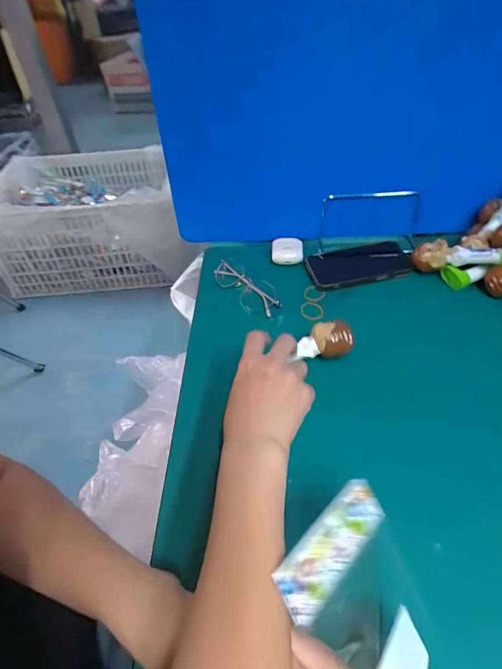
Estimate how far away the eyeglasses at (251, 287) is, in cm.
52.6
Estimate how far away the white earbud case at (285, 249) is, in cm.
57.5
